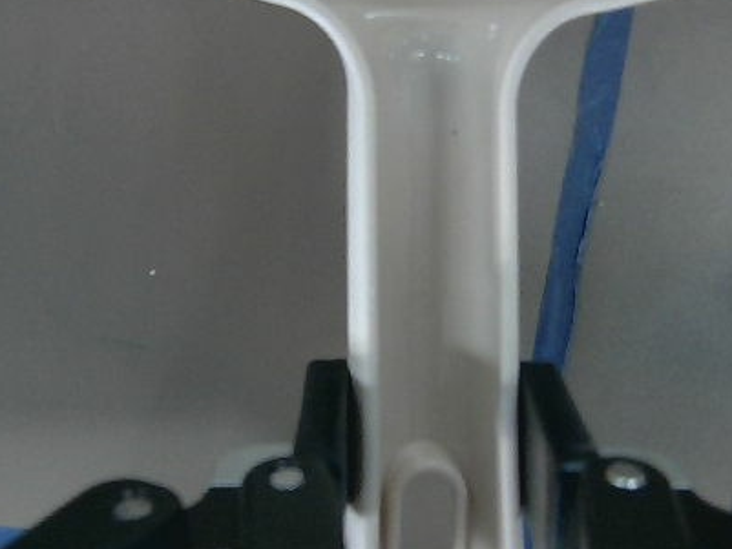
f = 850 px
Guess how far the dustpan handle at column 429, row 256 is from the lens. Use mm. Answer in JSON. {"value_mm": 158}
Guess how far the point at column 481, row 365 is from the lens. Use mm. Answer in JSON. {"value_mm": 153}
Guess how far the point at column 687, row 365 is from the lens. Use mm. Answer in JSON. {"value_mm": 245}
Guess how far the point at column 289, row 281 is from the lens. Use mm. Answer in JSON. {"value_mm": 230}
